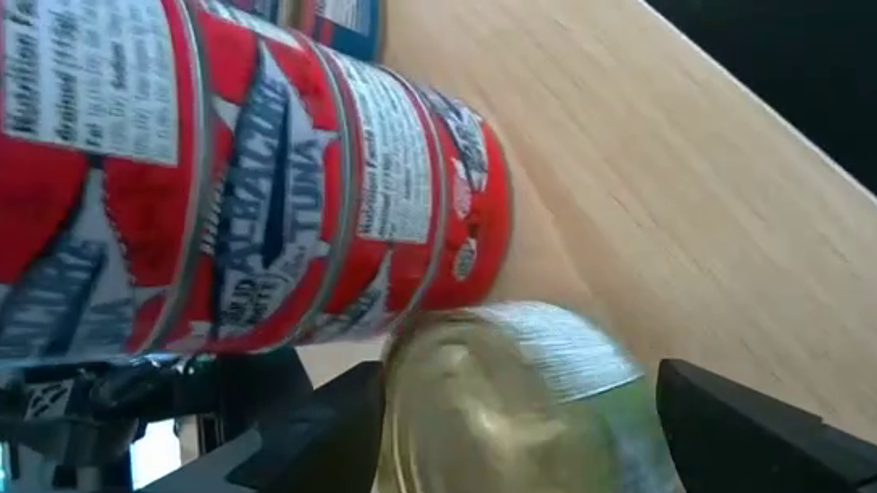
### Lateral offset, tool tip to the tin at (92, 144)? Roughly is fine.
7 centimetres to the left

